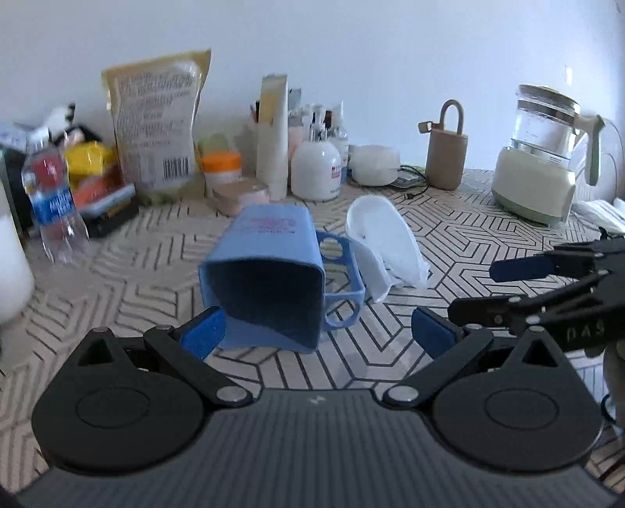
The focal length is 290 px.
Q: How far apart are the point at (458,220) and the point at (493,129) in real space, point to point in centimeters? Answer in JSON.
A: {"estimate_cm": 50.0}
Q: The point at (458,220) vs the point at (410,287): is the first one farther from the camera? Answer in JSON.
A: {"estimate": true}
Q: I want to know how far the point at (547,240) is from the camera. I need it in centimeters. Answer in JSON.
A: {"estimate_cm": 36.0}
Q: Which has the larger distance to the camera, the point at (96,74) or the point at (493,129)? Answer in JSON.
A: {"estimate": "point at (493,129)"}
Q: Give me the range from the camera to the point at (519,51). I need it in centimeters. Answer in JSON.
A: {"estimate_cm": 57.8}
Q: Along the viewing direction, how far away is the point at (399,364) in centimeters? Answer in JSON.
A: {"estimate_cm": 18.4}
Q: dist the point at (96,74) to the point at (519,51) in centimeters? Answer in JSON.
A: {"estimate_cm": 108.7}
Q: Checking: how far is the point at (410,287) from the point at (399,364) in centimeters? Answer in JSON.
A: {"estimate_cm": 9.1}
